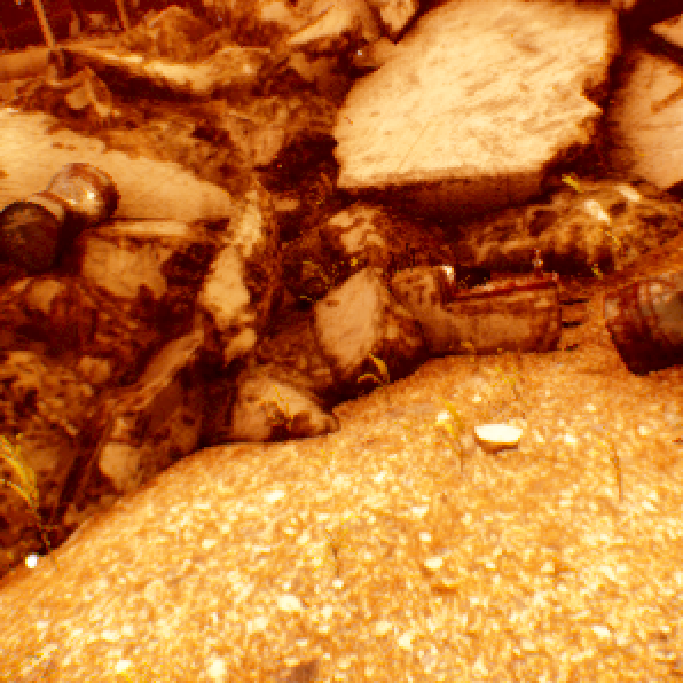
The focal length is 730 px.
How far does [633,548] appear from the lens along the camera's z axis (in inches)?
133

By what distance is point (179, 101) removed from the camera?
7.57 metres

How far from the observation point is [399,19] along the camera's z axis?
806 centimetres

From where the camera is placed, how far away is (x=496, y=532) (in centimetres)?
362

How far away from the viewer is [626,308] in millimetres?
4342

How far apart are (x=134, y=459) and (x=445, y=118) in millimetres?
3896

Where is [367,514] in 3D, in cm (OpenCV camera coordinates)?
(14, 80, 378)

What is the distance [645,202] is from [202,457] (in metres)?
3.67

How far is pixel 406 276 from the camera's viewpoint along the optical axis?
520cm

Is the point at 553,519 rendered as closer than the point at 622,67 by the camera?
Yes

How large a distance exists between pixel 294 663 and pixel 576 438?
1.95 m

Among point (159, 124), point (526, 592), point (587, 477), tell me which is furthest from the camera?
point (159, 124)

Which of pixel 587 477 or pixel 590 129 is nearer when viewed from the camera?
pixel 587 477

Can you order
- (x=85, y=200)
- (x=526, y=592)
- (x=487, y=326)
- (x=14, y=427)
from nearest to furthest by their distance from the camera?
(x=526, y=592) < (x=14, y=427) < (x=487, y=326) < (x=85, y=200)

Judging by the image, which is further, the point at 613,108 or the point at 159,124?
the point at 159,124

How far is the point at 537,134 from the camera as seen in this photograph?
18.7 ft

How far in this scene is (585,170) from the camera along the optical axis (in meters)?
5.79

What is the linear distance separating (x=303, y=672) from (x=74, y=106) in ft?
18.7

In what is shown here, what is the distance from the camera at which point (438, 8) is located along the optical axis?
333 inches

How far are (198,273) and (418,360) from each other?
182 cm

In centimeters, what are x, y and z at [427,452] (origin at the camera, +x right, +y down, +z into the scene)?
(49, 58, 423)

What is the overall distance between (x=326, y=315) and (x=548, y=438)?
6.15 feet

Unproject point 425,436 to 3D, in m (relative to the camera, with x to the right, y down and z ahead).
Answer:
(0.50, 0.51, 4.38)
